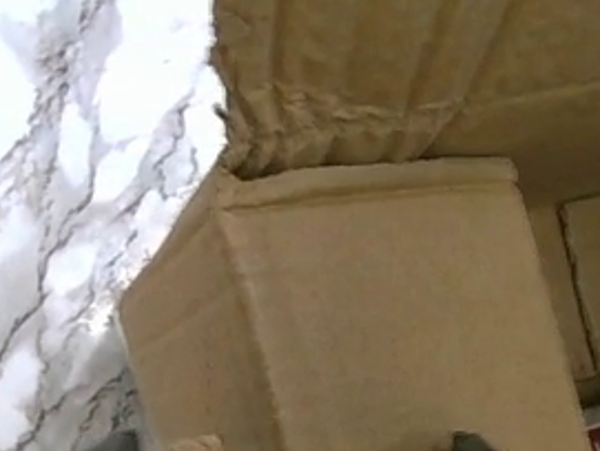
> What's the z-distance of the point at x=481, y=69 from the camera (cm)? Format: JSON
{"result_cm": 15.2}
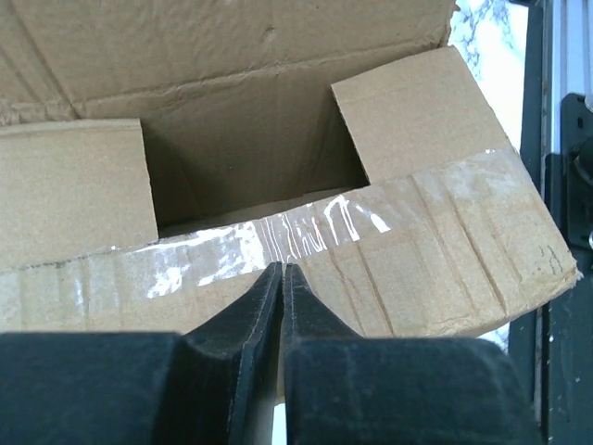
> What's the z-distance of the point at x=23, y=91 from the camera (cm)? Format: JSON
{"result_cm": 15.7}
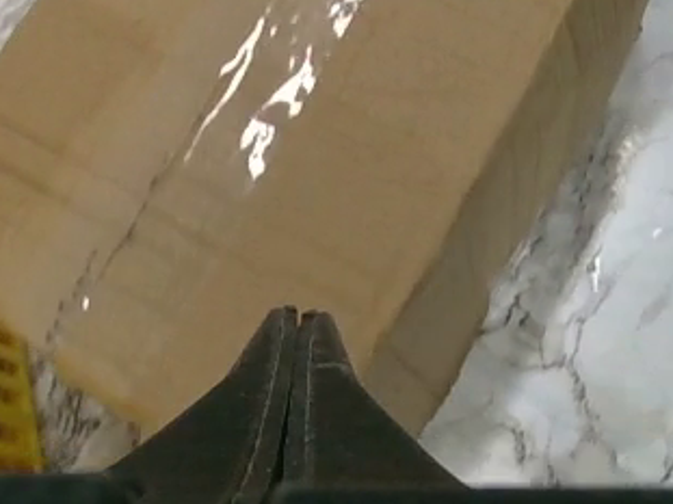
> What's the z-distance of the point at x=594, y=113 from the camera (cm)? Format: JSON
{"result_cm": 34.8}
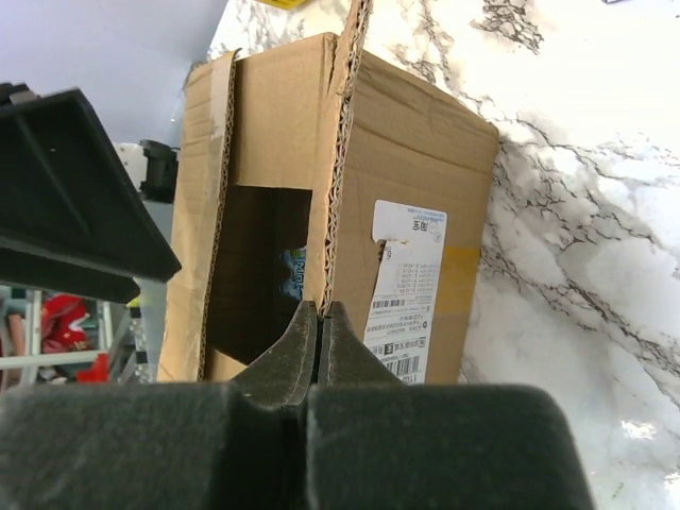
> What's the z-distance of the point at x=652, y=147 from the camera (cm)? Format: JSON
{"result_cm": 23.9}
